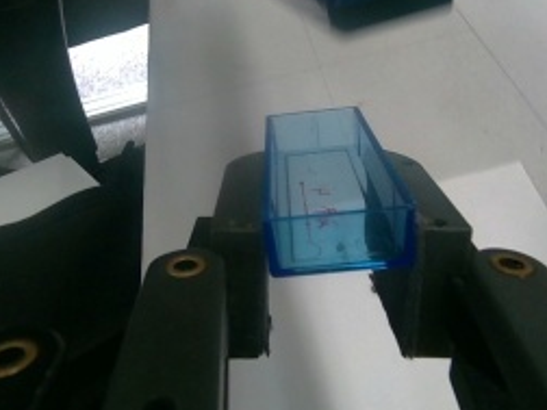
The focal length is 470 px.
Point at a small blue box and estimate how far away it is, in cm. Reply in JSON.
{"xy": [313, 150], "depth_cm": 13.1}
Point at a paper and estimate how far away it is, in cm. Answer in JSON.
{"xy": [7, 200], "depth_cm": 28.0}
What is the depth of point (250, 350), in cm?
8.1
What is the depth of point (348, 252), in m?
0.079
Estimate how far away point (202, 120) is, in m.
0.269
